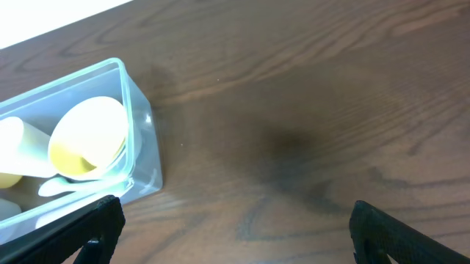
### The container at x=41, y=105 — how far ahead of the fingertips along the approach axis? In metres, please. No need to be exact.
0.26 m

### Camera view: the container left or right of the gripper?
Left

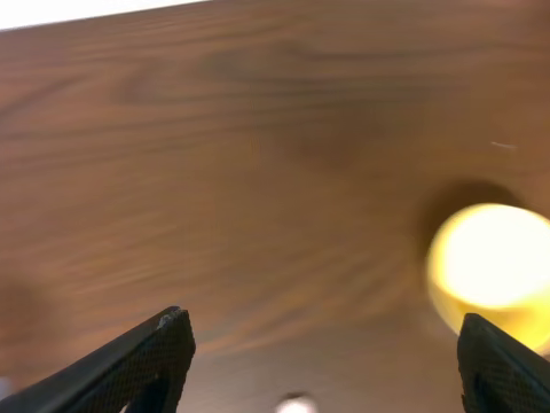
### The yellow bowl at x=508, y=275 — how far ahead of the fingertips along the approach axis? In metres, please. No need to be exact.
0.21 m

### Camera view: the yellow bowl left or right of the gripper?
Right

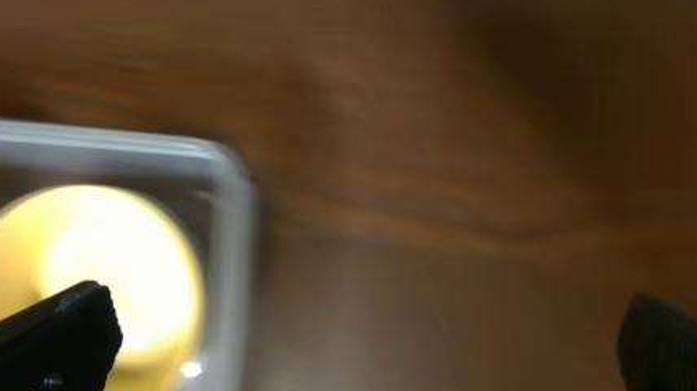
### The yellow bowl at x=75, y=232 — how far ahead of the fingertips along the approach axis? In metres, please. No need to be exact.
0.15 m

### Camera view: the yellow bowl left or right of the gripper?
Left

